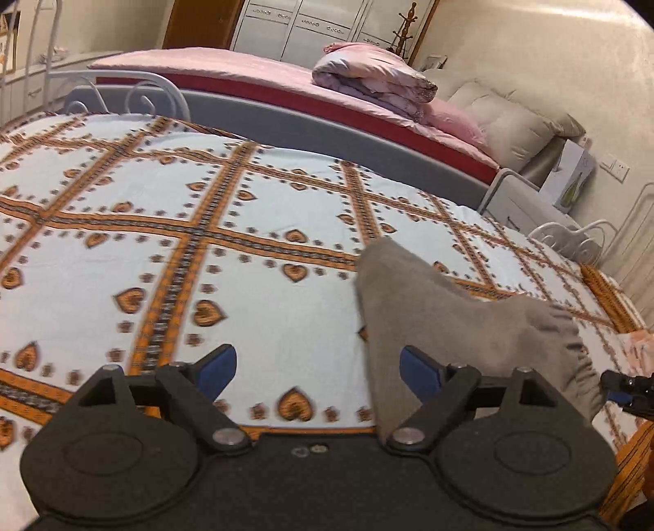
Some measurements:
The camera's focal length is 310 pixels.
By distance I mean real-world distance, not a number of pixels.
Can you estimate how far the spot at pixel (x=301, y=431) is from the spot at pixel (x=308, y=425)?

7 mm

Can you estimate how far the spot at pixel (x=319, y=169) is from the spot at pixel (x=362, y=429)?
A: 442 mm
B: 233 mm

A: 442 mm

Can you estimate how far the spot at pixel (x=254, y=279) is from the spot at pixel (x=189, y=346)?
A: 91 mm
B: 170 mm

A: 91 mm

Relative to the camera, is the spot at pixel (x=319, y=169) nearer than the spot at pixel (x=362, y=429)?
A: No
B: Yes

A: No

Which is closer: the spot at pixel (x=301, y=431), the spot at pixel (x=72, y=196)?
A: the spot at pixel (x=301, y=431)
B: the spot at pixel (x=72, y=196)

A: the spot at pixel (x=301, y=431)

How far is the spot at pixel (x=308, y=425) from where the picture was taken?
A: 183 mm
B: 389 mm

A: 183 mm

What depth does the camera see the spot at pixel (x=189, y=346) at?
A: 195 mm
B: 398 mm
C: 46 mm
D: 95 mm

A: 195 mm

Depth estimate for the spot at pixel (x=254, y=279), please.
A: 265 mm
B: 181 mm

A: 265 mm

